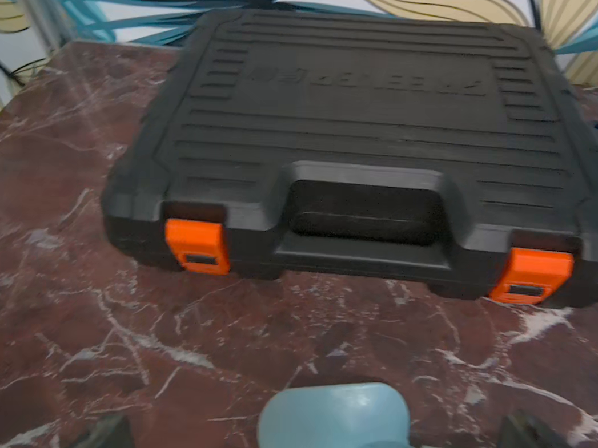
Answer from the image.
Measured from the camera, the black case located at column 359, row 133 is 11.4 in away.
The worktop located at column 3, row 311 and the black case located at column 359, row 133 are 11.6 in apart.
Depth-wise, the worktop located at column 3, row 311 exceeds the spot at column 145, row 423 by 1.8 in.
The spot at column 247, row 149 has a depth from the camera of 11.1 in.
